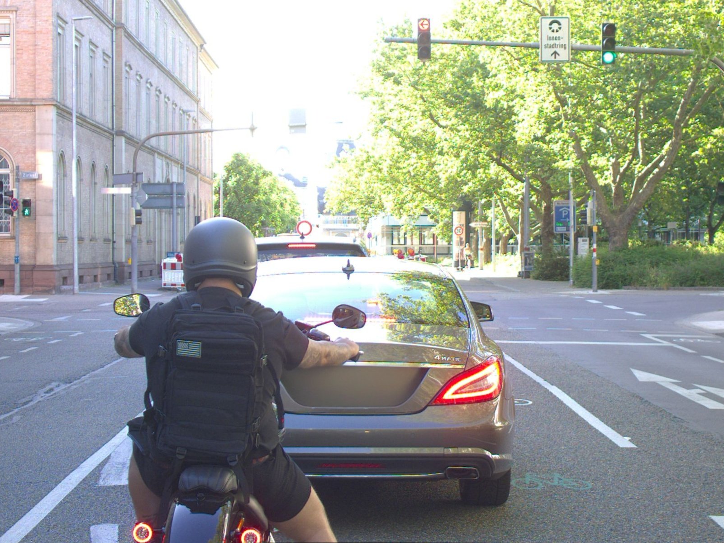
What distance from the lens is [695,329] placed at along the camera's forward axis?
2932cm

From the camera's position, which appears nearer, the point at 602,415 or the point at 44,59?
the point at 602,415

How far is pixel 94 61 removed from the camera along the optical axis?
176 feet

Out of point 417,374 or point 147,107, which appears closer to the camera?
point 417,374

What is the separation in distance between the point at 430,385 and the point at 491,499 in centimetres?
105

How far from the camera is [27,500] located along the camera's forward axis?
9.45 metres

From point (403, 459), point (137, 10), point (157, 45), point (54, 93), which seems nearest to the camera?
point (403, 459)

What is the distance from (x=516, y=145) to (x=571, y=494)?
60796 mm

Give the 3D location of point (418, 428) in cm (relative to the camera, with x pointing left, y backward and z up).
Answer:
(-29, -799, -80)

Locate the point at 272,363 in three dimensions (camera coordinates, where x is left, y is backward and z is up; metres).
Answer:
(0.29, -5.02, -0.30)

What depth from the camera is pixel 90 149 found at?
48.7m

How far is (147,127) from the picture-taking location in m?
64.0

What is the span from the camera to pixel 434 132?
253ft

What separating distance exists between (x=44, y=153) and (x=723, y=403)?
35895 millimetres

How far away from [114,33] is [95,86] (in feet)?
15.2

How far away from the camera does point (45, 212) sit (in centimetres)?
4814

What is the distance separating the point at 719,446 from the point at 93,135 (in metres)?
43.5

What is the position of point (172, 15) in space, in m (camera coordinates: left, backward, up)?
(8.93, -73.01, 12.01)

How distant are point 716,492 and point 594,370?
937 cm

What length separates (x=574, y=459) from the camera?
11.2 meters

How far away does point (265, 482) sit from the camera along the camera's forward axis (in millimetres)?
5109

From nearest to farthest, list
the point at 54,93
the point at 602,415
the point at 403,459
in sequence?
the point at 403,459 → the point at 602,415 → the point at 54,93

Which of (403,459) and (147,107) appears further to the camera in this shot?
(147,107)
